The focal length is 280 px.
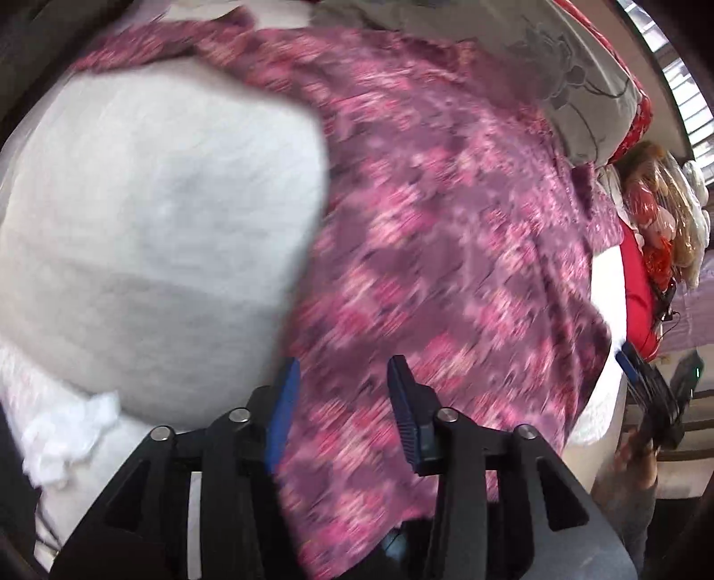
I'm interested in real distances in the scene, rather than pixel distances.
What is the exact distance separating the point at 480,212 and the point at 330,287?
145 millimetres

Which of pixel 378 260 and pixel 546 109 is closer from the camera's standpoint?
pixel 378 260

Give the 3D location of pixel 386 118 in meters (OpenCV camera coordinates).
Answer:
(0.032, -0.149, 0.196)

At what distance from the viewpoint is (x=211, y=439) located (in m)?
0.064

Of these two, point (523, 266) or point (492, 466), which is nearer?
point (492, 466)

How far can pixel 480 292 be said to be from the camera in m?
0.192

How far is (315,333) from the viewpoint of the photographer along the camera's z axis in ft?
0.535

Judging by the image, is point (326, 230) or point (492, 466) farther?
point (326, 230)

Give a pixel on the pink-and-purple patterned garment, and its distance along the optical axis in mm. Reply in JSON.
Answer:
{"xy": [437, 232], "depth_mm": 188}

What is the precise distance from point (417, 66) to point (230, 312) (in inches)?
11.41

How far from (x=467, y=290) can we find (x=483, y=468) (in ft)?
0.499

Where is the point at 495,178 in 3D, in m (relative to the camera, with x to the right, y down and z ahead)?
(0.144, -0.114, 0.225)

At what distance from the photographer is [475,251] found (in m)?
0.197

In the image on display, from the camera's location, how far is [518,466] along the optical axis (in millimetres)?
54

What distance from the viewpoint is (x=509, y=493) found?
51 millimetres

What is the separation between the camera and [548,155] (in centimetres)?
29.2

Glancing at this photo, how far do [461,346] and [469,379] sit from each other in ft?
0.088

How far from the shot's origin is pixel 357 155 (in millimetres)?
183
